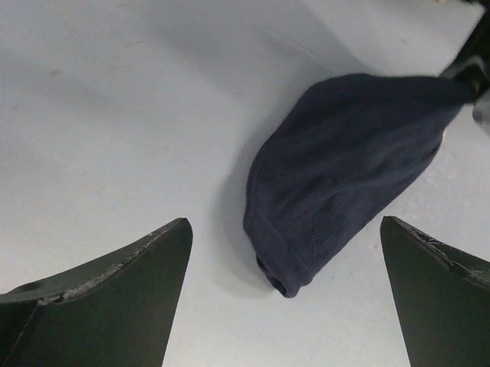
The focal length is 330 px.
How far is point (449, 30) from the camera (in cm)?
36.4
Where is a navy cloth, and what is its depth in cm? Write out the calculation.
Location: (352, 145)
Edges: (251, 242), (421, 76)
Size in pixels = √((421 − 251)² + (242 − 76)²) = 238 px
True size ≈ 19.3 cm
Depth = focal length × true size / size in pixels = 330 × 19.3 / 238 = 26.8 cm
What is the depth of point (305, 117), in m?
0.28
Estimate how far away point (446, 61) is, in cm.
36.2
